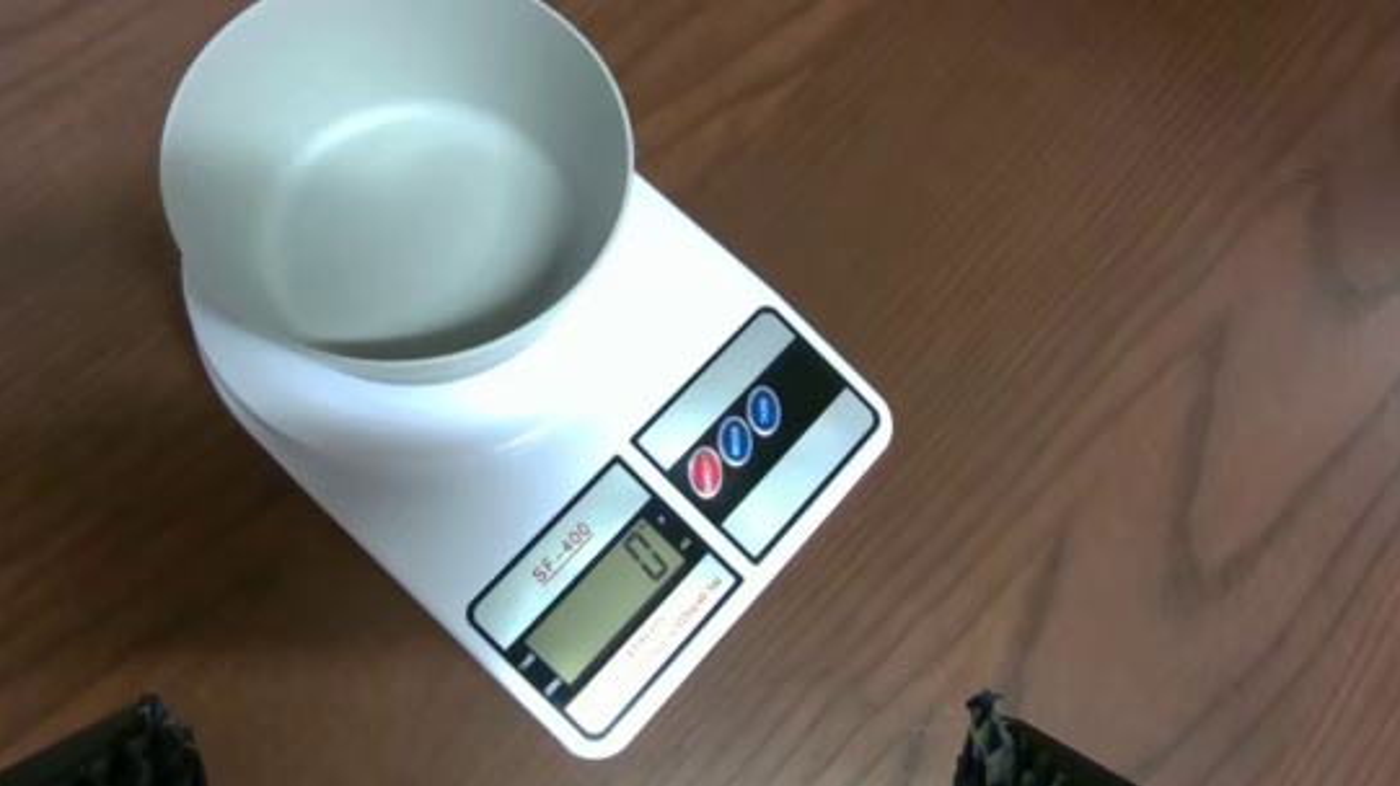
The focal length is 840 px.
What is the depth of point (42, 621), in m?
0.26
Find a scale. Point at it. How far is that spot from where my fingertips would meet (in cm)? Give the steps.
Where the fingertips would meet: pixel (577, 763), depth ~ 9.5 cm
Scale: pixel (586, 492), depth ~ 25.7 cm
Ahead = object depth - fingertip depth = 25.7 - 9.5 = 16.2 cm
Right of the fingertips ~ 0.1 cm
Down from the fingertips ~ -2.5 cm
Total distance = sqrt(ahead**2 + right**2 + down**2) = sqrt(16.2**2 + 0.1**2 + (-2.5)**2) = 16.4 cm
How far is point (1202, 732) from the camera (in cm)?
27.4
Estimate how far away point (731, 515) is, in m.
0.26
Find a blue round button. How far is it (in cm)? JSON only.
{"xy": [764, 399], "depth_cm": 27.3}
